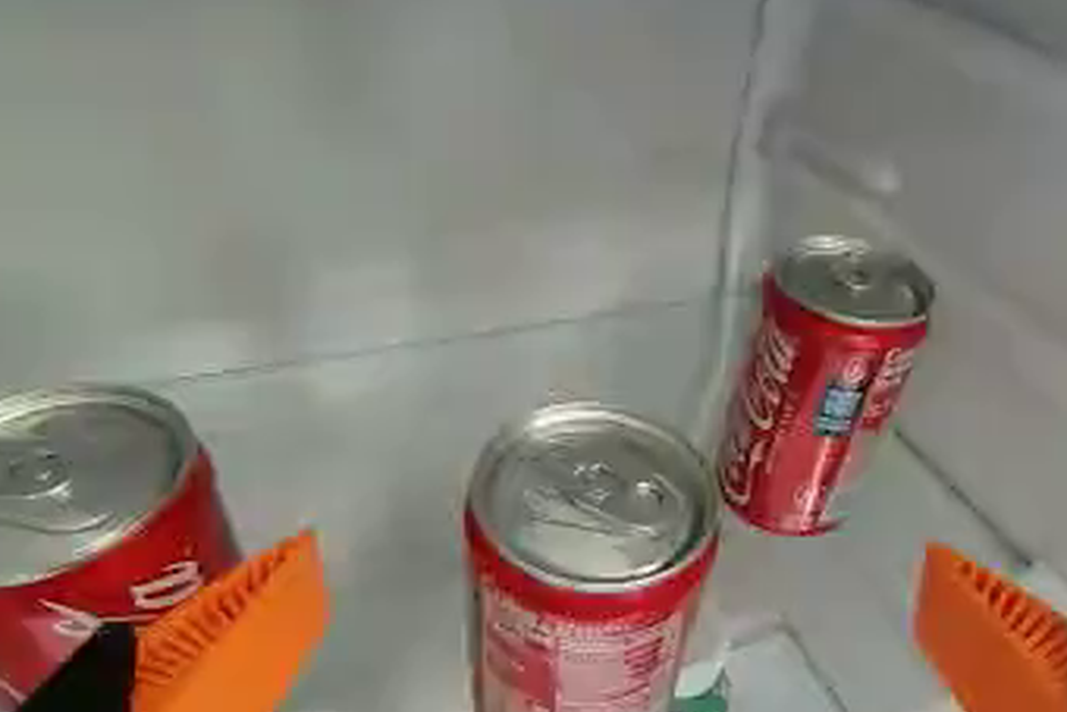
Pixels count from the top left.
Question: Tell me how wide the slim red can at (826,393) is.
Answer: 5.2 cm

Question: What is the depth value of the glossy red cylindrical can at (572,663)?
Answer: 15.7 cm

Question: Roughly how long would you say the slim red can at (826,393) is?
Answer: 11.1 cm

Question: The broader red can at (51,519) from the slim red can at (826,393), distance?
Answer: 20.5 cm

